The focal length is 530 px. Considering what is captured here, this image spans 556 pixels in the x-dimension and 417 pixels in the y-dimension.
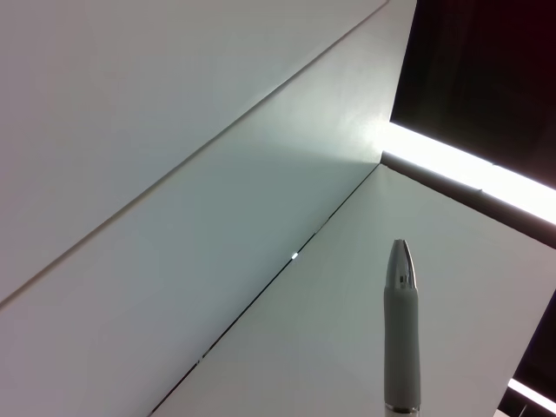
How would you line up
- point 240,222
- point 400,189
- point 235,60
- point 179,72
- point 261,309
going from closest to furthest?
point 179,72, point 235,60, point 240,222, point 261,309, point 400,189

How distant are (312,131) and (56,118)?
0.438 meters

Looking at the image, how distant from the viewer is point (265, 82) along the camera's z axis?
1.965 ft

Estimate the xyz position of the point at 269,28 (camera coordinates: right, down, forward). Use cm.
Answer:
(-0.3, -19.1, 55.7)

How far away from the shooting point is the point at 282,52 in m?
0.600

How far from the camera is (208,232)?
0.646 metres

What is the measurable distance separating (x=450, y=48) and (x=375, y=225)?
87.31 inches

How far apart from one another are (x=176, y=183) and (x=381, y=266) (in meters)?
0.503

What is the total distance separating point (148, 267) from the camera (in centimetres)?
57.5

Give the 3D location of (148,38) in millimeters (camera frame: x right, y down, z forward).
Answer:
(-98, -137, 425)

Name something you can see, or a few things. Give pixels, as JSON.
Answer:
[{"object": "pen", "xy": [400, 334]}]

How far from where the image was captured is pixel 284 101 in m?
0.656

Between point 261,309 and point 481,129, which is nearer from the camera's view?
point 261,309

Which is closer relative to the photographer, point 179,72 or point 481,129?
point 179,72

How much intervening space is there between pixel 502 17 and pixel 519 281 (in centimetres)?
211.1

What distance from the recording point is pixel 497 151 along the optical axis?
311.3 cm

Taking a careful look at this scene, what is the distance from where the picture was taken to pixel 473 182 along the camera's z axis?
9.456 ft

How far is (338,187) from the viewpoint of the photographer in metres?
0.981
